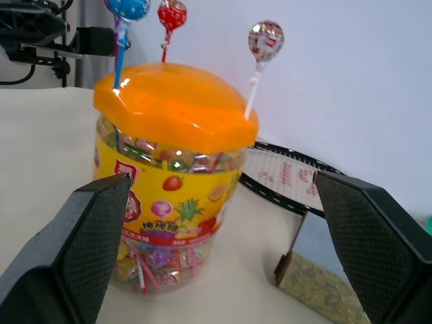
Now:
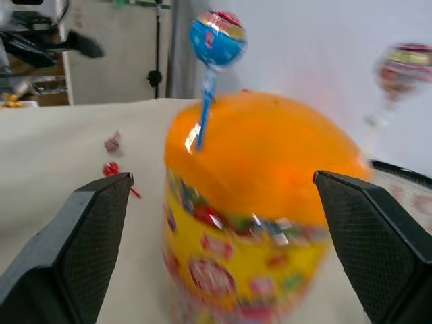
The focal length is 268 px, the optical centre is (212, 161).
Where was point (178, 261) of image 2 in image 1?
hidden
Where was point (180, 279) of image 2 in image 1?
hidden
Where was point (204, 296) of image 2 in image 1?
hidden
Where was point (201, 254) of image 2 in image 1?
hidden
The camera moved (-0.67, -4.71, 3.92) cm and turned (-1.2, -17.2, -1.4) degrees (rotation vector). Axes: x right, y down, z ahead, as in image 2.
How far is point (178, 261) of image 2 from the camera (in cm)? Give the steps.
Match in image 1: hidden, so can't triangulate
Estimated depth ≈ 19.4 cm
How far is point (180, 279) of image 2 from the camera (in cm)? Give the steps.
Match in image 1: hidden, so can't triangulate
Estimated depth ≈ 20.1 cm
